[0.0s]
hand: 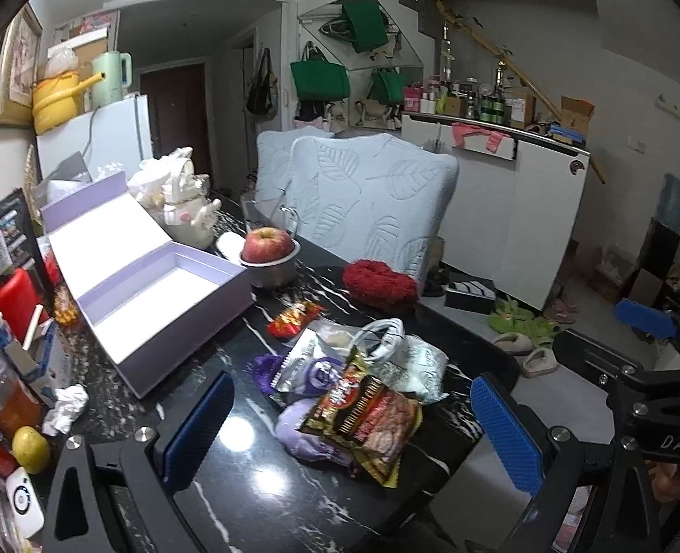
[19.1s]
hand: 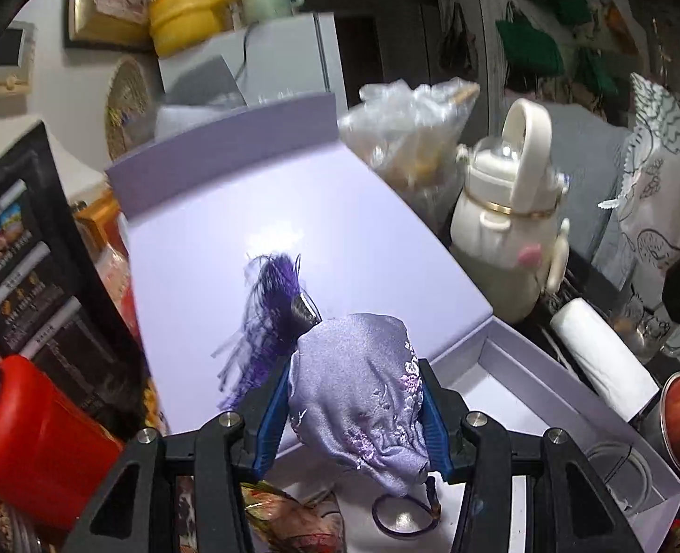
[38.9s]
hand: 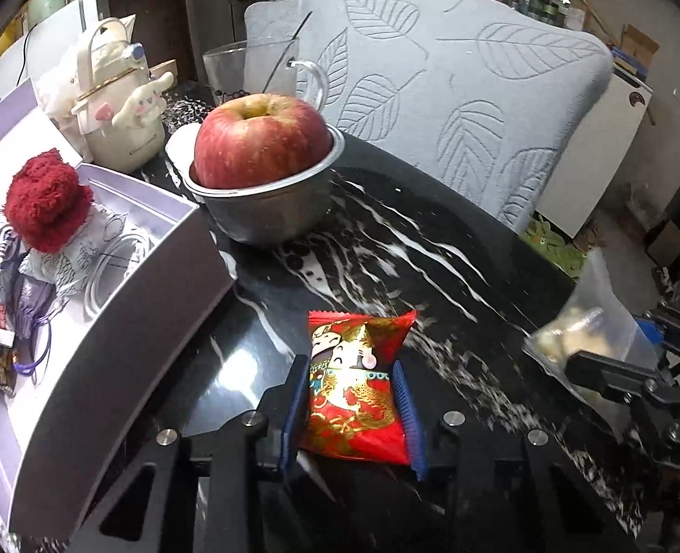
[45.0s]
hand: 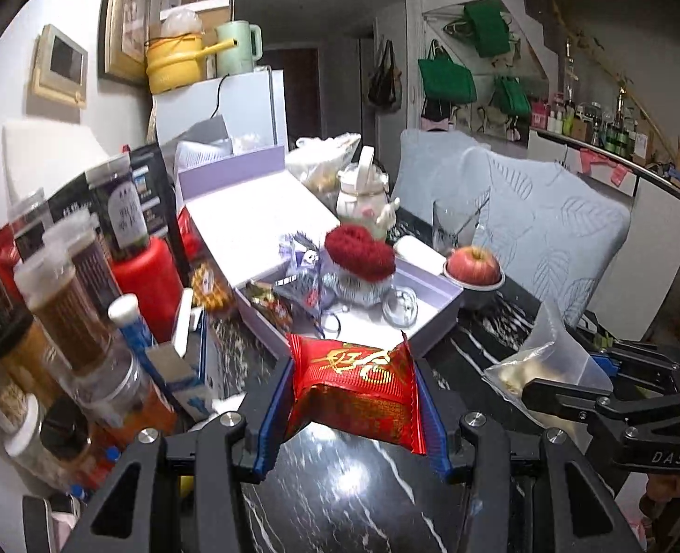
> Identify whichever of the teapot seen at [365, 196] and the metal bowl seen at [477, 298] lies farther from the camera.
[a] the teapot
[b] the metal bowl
[a]
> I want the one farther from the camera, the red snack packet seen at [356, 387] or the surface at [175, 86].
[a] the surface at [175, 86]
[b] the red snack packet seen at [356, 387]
[a]
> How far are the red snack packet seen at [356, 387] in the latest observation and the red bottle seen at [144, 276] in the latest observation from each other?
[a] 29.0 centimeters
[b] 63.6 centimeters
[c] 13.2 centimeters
[a]
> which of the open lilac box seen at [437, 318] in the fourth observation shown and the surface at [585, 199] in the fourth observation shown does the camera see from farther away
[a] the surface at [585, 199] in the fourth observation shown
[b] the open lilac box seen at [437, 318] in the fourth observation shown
[a]
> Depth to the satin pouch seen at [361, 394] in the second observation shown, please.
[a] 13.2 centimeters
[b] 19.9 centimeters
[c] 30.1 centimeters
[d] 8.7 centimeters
[d]
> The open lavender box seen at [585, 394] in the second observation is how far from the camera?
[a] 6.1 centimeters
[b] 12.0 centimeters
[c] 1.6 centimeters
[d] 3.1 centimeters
[b]
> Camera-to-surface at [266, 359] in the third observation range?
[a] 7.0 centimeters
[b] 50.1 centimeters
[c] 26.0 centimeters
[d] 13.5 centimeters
[d]
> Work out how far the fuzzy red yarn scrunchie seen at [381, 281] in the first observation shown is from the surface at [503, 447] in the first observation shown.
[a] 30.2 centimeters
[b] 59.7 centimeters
[a]
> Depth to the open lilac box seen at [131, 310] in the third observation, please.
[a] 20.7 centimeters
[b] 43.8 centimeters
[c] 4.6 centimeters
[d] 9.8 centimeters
[d]
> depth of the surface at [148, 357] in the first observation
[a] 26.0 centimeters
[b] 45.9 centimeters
[a]
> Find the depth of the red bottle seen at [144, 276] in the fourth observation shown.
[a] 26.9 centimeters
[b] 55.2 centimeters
[a]
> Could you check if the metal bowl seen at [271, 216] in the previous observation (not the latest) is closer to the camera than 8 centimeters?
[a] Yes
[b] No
[b]
